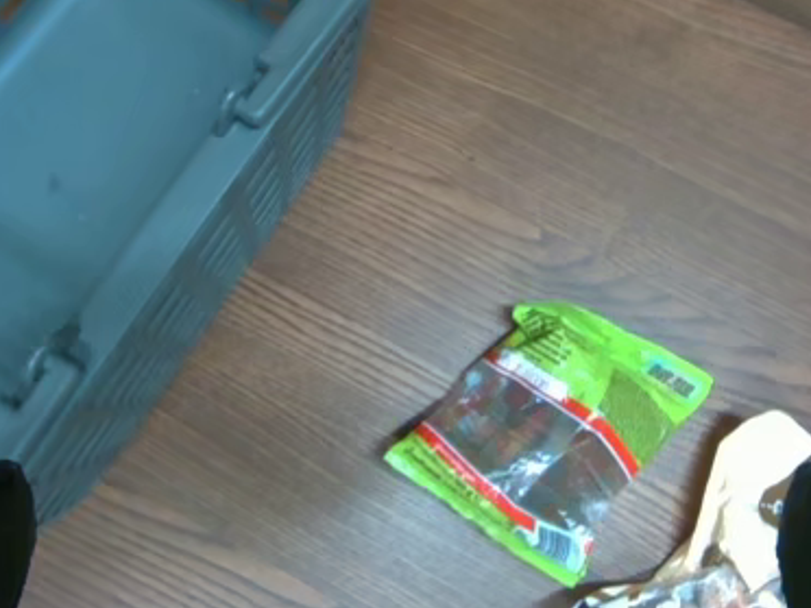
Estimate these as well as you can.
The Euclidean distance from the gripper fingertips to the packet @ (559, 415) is 0.365 metres.
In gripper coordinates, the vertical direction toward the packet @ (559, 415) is down.
